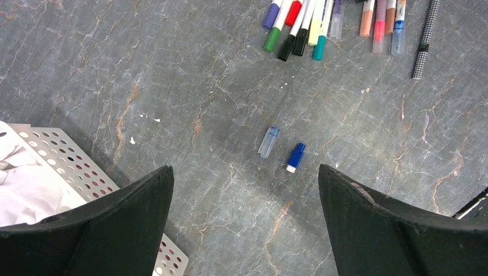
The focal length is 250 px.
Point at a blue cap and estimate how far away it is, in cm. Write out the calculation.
Position in the image: (293, 162)
Edge pixels: (289, 171), (303, 143)
Apparent size = sqrt((303 - 289)^2 + (171 - 143)^2) = 31 px
Physical size: about 4.1 cm
Depth = focal length * physical size / apparent size = 250 * 4.1 / 31 = 33.1 cm
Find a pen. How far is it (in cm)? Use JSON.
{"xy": [399, 30], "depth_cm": 32.3}
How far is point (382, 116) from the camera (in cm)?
33.6
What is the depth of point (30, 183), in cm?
27.7
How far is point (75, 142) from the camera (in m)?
0.355
